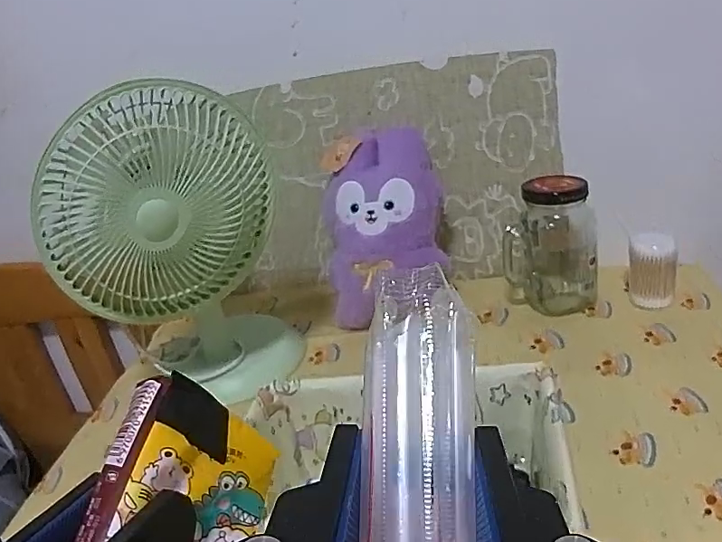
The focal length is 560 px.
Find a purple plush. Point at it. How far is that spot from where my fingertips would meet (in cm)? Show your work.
Where the fingertips would meet: pixel (419, 456), depth ~ 12.9 cm
Purple plush: pixel (381, 203), depth ~ 59.9 cm
Ahead = object depth - fingertip depth = 59.9 - 12.9 = 47.0 cm
Right of the fingertips ~ -3.7 cm
Down from the fingertips ~ -14.4 cm
Straight-line distance = sqrt(ahead**2 + right**2 + down**2) = sqrt(47.0**2 + (-3.7)**2 + (-14.4)**2) = 49.3 cm
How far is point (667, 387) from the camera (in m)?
0.456
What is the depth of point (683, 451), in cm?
38.1
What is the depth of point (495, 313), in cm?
62.7
